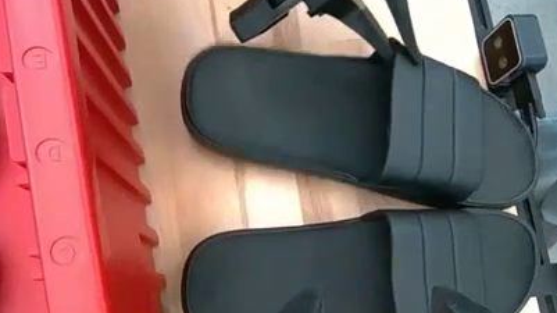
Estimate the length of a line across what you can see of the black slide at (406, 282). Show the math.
Real span ≈ 26.0 cm
Edges: (182, 289), (533, 279)
Apparent span = √((533 − 182)² + (289 − 279)²) = 351 px
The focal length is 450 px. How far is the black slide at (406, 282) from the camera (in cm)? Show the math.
Depth = focal length × real span ÷ apparent span = 450 × 26.0 ÷ 351 = 33.3 cm
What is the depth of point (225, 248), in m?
0.315
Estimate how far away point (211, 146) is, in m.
0.330
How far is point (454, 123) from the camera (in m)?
0.330
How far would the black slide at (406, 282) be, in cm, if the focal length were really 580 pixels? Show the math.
Depth = focal length × real span ÷ apparent span = 580 × 26.0 ÷ 351 = 43.0 cm
